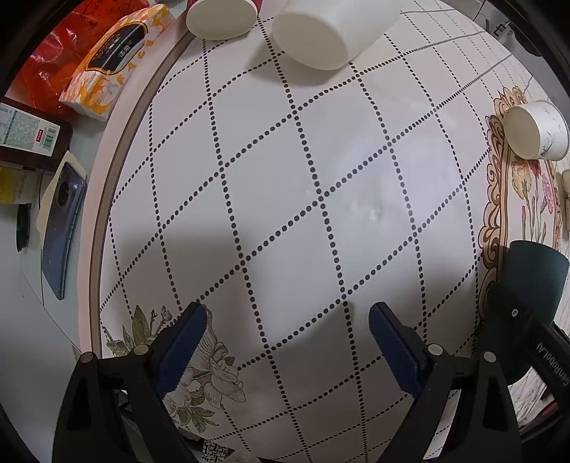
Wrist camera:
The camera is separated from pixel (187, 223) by 13.8 centimetres.
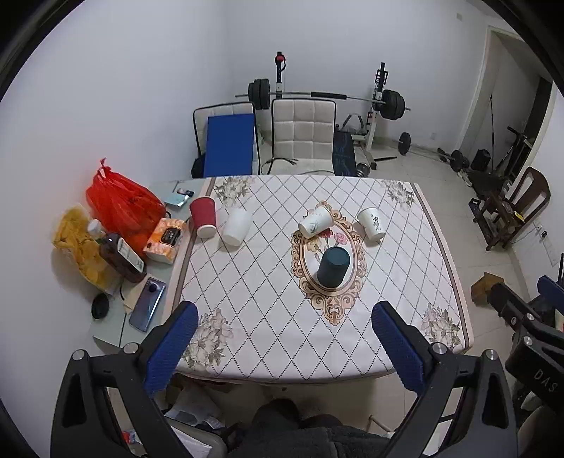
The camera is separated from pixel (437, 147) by 228.7 centimetres.
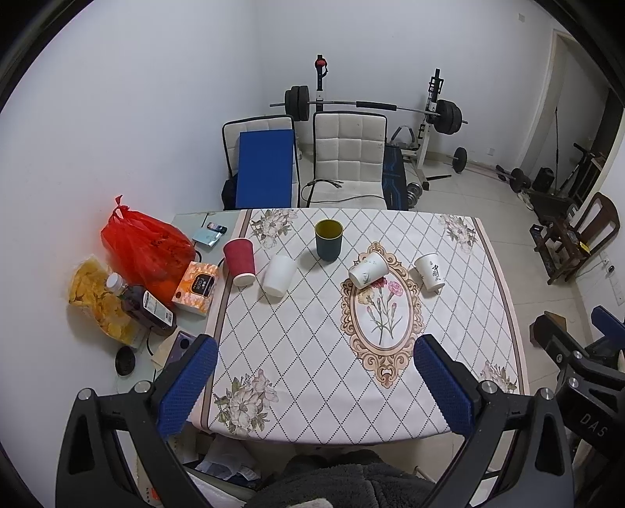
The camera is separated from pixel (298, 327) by 56.6 centimetres.
